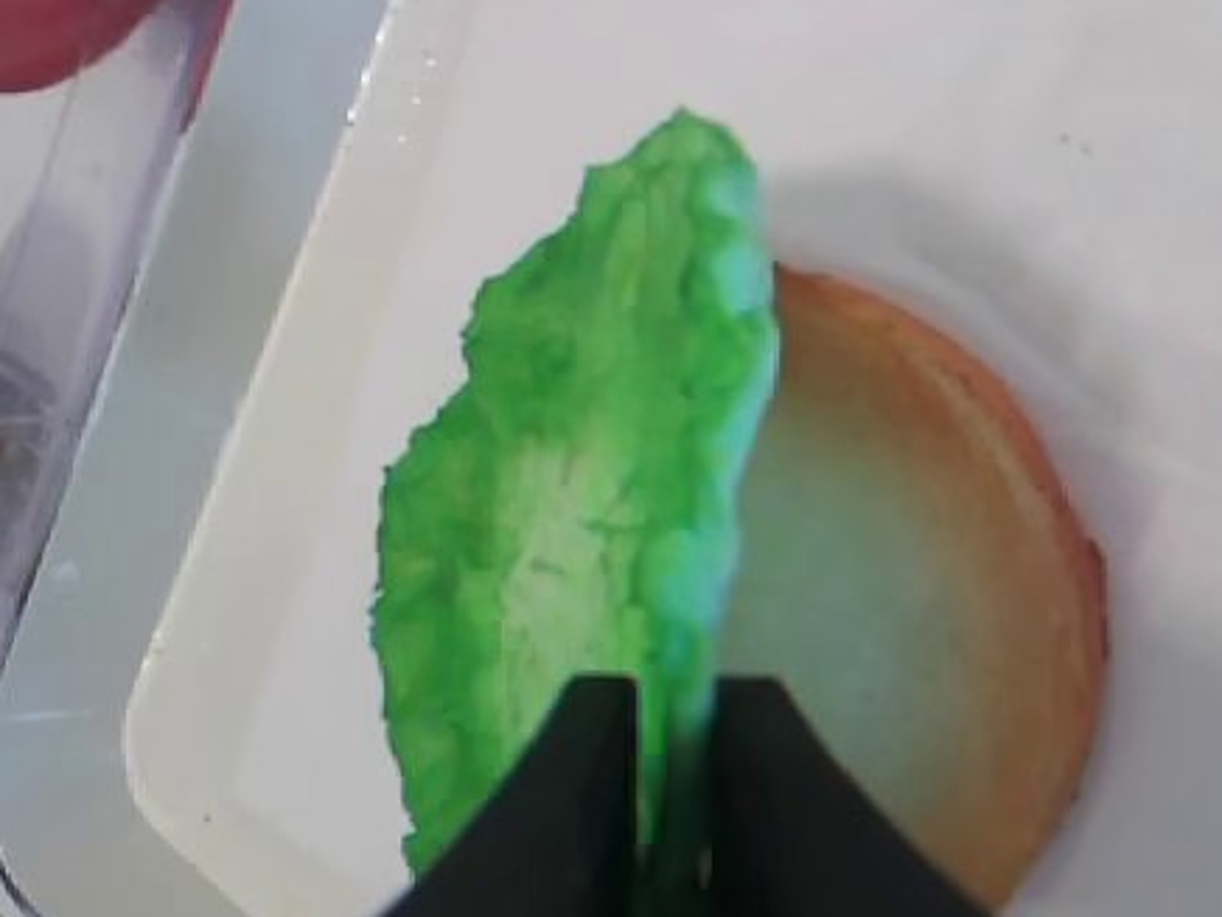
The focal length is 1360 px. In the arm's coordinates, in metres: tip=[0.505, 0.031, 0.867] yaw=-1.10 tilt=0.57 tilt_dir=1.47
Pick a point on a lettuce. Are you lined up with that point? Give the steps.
Lettuce: pixel (570, 562)
Spot straight below the gripper: (669, 768)
Error right in the picture ~ -0.016 m
Error up in the picture ~ 0.016 m
Picture right, in the arm's axes = (cos(yaw), sin(yaw)) = (cos(-1.10), sin(-1.10)) = (0.454, -0.891)
Picture up, in the arm's axes = (-sin(yaw), cos(yaw)) = (0.891, 0.454)
Move = error right * picture right + error up * picture up = -0.016 * (0.454, -0.891) + 0.016 * (0.891, 0.454) = (0.007, 0.022) m
Goal = tip + move = (0.505, 0.031) + (0.007, 0.022) = (0.512, 0.053) m
Distance to move = sqrt(0.007**2 + 0.022**2) = 0.023 m
Lined up (within 0.02 m)? 0.023 >= 0.02, so no
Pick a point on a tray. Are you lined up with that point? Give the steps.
Tray: pixel (222, 702)
Spot straight below the gripper: (669, 768)
Error right in the picture ~ -0.138 m
Error up in the picture ~ -0.027 m (as if seen from straight overhead; perspective puts the point's pixel above the landing spot)
Picture right, in the arm's axes = (cos(yaw), sin(yaw)) = (cos(-1.10), sin(-1.10)) = (0.454, -0.891)
Picture up, in the arm's axes = (-sin(yaw), cos(yaw)) = (0.891, 0.454)
Move = error right * picture right + error up * picture up = -0.138 * (0.454, -0.891) + (-0.027) * (0.891, 0.454) = (-0.087, 0.111) m
Goal = tip + move = (0.505, 0.031) + (-0.087, 0.111) = (0.418, 0.142) m
Distance to move = sqrt((-0.087)**2 + 0.111**2) = 0.141 m
Lined up (within 0.02 m)? 0.141 >= 0.02, so no
